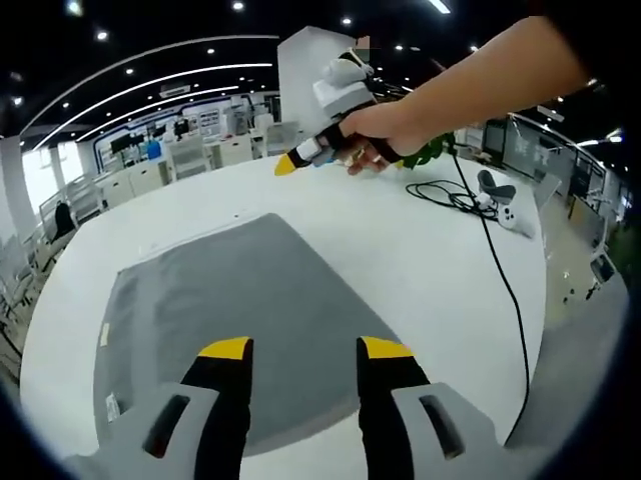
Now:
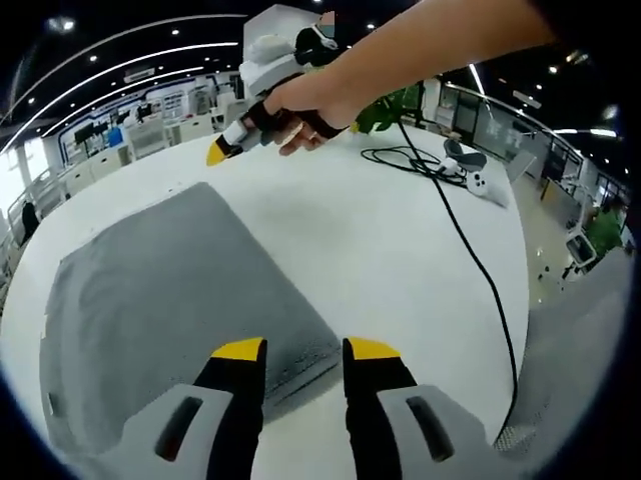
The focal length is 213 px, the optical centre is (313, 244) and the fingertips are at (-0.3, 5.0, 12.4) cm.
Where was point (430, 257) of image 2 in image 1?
[468, 286]
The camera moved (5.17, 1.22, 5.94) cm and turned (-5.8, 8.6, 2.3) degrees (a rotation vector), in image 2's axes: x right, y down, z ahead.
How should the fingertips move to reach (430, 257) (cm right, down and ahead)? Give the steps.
Same point in image 1: (468, 286)
Lens distortion: too large to triangulate
Estimated depth ≈ 22.6 cm
Right of the camera ≈ 13.9 cm
Down from the camera ≈ 1.6 cm
From the fingertips = (right, down, depth) - fingertips = (13.9, 1.6, 22.6) - (-0.3, 5.0, 12.4) = (14.2, -3.4, 10.2) cm
Between the fingers? no
